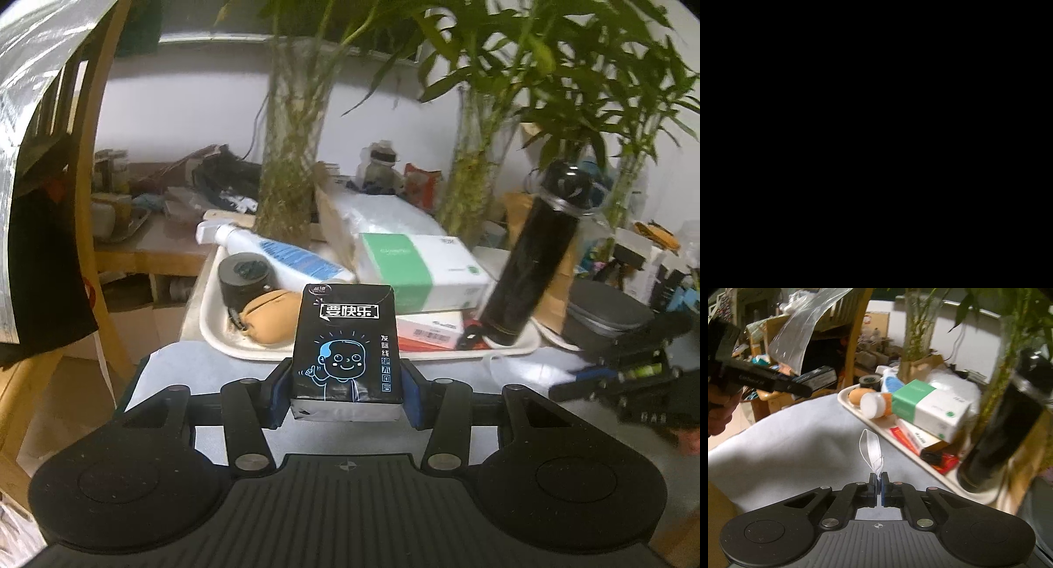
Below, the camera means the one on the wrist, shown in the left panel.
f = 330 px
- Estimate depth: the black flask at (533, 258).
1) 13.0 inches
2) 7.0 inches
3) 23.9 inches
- 1
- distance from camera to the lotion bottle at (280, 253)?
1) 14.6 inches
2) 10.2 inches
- 1
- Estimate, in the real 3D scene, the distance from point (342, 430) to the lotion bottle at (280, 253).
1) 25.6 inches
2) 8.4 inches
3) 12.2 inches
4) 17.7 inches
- 2
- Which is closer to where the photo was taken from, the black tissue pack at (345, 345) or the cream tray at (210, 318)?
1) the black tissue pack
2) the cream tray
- 1
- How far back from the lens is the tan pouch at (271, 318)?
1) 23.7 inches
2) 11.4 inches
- 2
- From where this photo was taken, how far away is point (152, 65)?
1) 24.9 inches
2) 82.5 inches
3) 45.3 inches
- 1
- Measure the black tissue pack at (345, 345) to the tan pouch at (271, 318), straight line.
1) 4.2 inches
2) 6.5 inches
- 2
